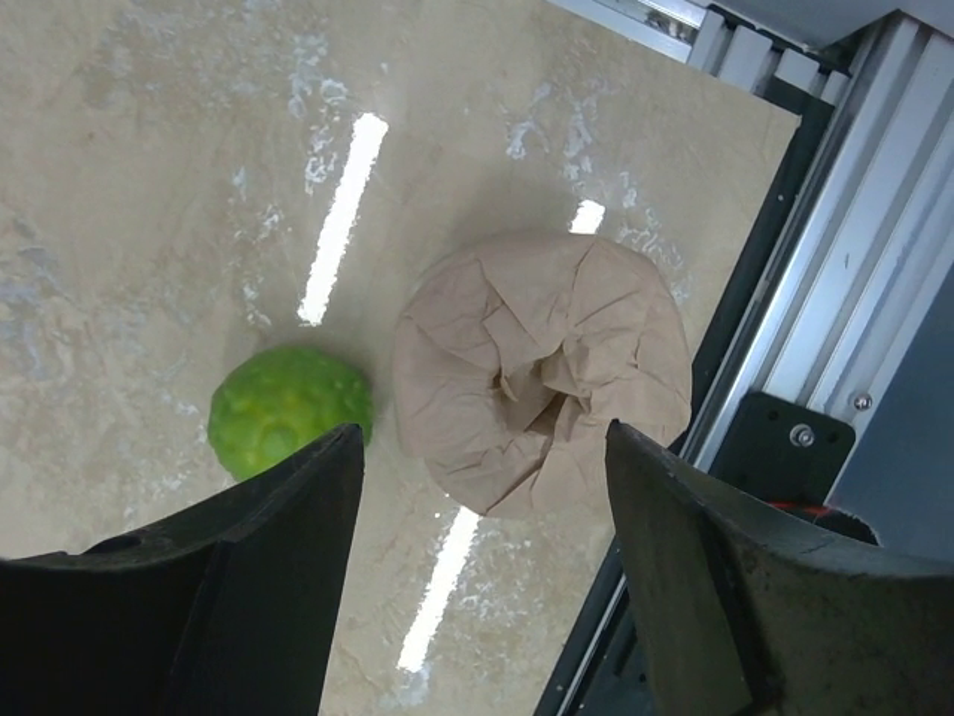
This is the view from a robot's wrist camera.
Prompt: To help someone find the green fruit near (286, 410), should I tell them to look left of the tan roll near (544, 366) in the image?
1: no 2: yes
Response: 2

Prompt: To make space for a caption beside the tan roll near (544, 366), away from the green fruit near (286, 410), should the image be padded on the right or left edge?
1: right 2: left
Response: 1

